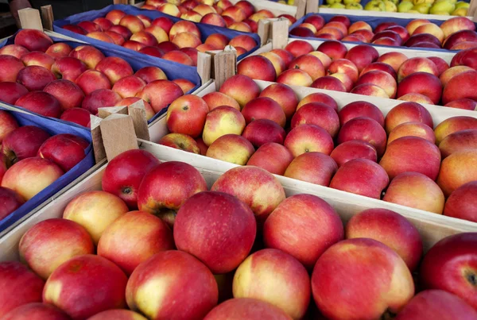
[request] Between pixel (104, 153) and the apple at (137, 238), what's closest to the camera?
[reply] the apple at (137, 238)
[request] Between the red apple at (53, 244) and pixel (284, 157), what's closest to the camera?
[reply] the red apple at (53, 244)
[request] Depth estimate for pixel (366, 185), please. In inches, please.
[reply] about 23.9 inches
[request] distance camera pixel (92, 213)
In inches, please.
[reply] about 22.6 inches
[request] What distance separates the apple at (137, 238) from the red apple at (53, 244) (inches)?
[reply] about 3.4 inches
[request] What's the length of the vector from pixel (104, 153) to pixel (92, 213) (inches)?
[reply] about 5.1 inches
